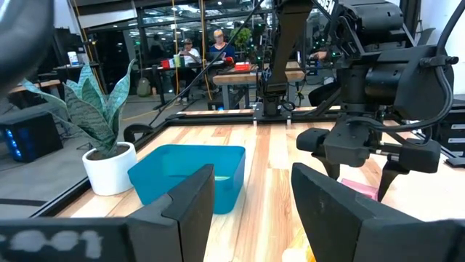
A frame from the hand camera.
Shifting the gripper to the camera's right: is that moving closer to the green plant at 94,112? Answer: no
If the robot shifts sideways to the camera's left, does it go away from or toward the white pot at 107,170? Answer: toward
Suppose the green plant at 94,112 is slid to the left in the camera's view while the gripper stays still. Relative to the gripper, is the green plant at 94,112 moving away from it or toward it? Answer: away from it
